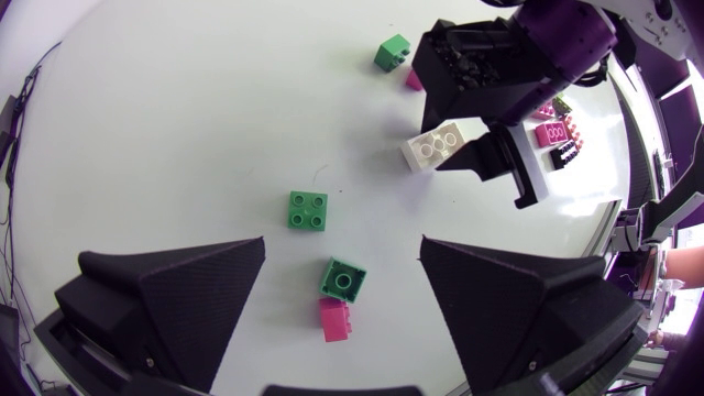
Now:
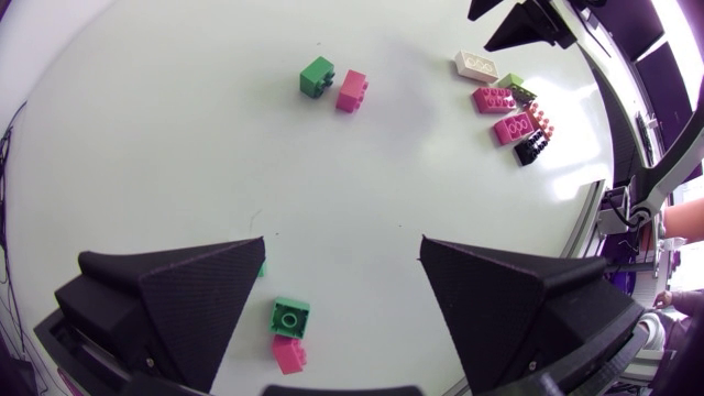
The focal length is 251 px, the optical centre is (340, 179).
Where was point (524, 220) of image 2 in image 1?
[552, 220]
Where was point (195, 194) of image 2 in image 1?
[257, 141]
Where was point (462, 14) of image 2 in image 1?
hidden
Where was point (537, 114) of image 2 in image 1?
[571, 126]
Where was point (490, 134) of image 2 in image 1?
[531, 135]
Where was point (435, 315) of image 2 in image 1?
hidden
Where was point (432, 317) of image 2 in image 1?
hidden
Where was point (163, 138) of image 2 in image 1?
[226, 83]
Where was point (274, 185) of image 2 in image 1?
[343, 144]
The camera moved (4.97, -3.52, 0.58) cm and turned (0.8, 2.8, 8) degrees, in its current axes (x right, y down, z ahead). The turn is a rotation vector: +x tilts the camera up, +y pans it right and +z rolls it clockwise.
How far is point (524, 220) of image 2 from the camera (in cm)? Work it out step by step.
Same point in image 1: (552, 220)
Lens distortion: too large to triangulate
Estimated depth ≈ 26.7 cm
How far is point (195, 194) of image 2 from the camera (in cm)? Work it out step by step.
Same point in image 1: (257, 141)
Lens distortion: too large to triangulate
Estimated depth ≈ 21.9 cm
